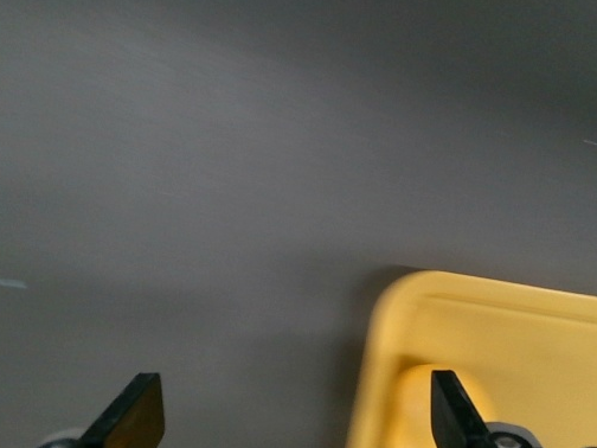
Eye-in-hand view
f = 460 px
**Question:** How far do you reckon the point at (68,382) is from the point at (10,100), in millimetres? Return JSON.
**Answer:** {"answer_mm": 198}

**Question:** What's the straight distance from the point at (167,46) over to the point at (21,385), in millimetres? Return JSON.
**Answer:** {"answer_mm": 259}

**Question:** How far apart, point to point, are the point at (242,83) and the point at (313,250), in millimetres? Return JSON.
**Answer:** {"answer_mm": 121}

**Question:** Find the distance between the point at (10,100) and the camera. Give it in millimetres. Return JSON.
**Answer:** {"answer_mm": 313}

